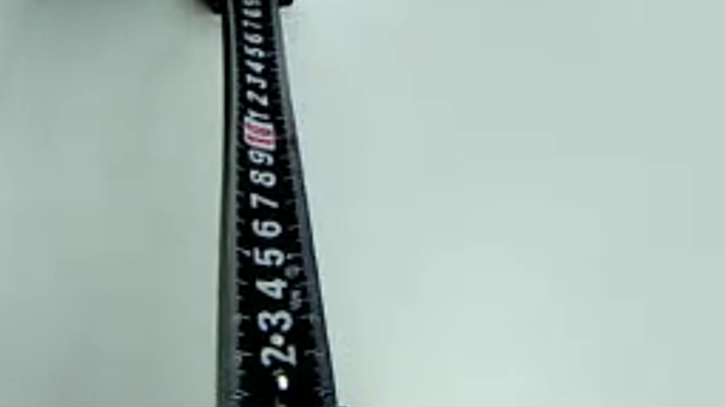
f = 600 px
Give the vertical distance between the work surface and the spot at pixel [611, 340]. 0 millimetres
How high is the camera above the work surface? 142 millimetres
